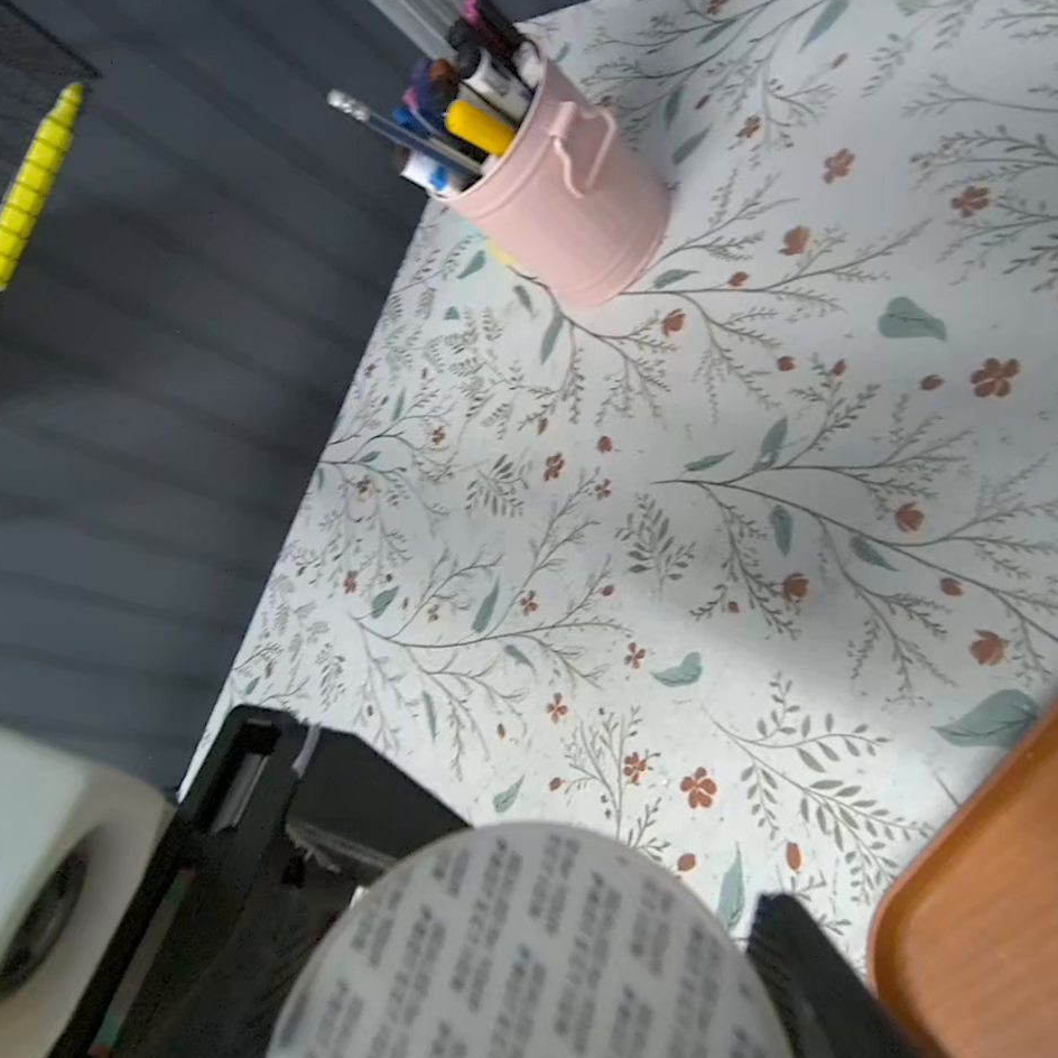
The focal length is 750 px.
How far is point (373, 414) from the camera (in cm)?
63.3
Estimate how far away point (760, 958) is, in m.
0.078
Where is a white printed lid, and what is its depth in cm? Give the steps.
Position in the image: (527, 1031)
Endpoints: (285, 1010), (773, 1010)
Apparent size = 773 − 285 = 488 px
Actual size ≈ 4.3 cm
Depth = focal length × actual size ÷ apparent size = 750 × 4.3 ÷ 488 = 6.6 cm
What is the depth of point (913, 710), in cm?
28.3
